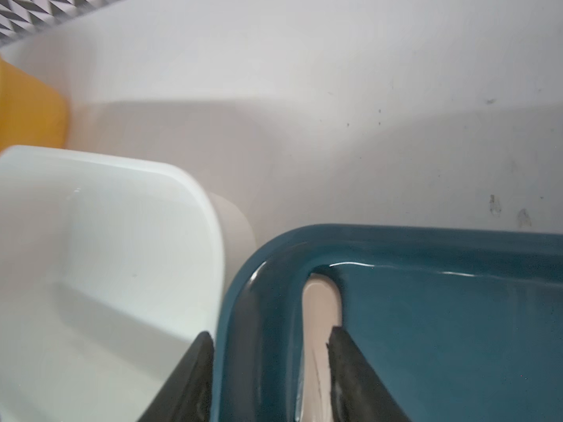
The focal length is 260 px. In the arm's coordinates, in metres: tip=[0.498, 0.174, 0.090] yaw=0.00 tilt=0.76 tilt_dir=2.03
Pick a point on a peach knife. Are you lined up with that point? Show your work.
Peach knife: pixel (319, 309)
Where the gripper would land if it went straight down: (292, 312)
Error right in the picture ≈ 0.014 m
Error up in the picture ≈ 0.002 m
Picture right, in the arm's axes = (cos(yaw), sin(yaw)) = (cos(0.00), sin(0.00)) = (1.000, 0.000)
Picture up, in the arm's axes = (-sin(yaw), cos(yaw)) = (0.000, 1.000)
Move = error right × picture right + error up × picture up = 0.014 × (1.000, 0.000) + 0.002 × (0.000, 1.000) = (0.014, 0.002) m
Goal = tip + move = (0.498, 0.174) + (0.014, 0.002) = (0.512, 0.176) m
Distance to move = √(0.014² + 0.002²) = 0.014 m
Lined up (within 0.02 m)? 0.014 < 0.02, so yes
